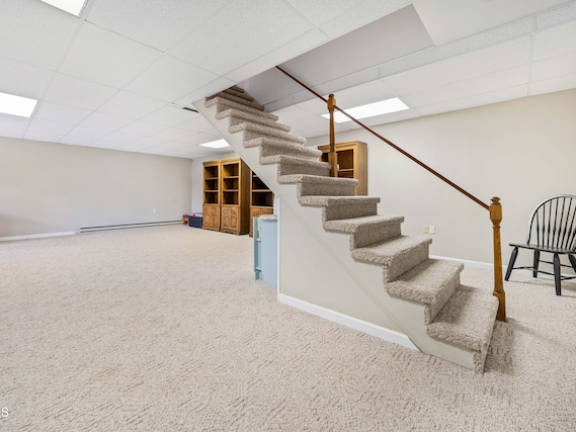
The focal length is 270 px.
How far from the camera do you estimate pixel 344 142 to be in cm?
490

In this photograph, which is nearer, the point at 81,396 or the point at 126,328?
the point at 81,396

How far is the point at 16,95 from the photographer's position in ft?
10.7

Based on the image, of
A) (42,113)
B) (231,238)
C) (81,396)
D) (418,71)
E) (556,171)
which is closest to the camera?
(81,396)

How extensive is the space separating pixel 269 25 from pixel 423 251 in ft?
7.32

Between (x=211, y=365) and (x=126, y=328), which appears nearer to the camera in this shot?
(x=211, y=365)

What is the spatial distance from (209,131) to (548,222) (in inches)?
210

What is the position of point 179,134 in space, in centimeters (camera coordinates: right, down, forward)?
(-219, -166, 537)

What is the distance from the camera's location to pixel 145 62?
2.49m

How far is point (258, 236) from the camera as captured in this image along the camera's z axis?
10.5ft

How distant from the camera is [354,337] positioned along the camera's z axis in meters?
1.91

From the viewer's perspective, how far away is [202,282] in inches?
120

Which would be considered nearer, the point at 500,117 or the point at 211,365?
the point at 211,365

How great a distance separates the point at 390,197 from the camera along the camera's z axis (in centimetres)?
468

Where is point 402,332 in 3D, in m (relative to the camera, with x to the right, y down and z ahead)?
(0.75, 0.77, 1.81)

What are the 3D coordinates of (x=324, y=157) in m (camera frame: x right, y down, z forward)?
(0.74, -1.21, 5.57)

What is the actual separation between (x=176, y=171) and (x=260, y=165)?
690 centimetres

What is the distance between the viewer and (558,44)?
7.61 feet

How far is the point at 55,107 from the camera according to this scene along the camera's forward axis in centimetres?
373

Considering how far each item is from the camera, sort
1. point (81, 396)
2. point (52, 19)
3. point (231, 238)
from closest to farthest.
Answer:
point (81, 396)
point (52, 19)
point (231, 238)

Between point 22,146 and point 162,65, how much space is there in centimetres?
575

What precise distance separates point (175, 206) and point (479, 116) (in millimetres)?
8038

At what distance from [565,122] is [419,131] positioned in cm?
160
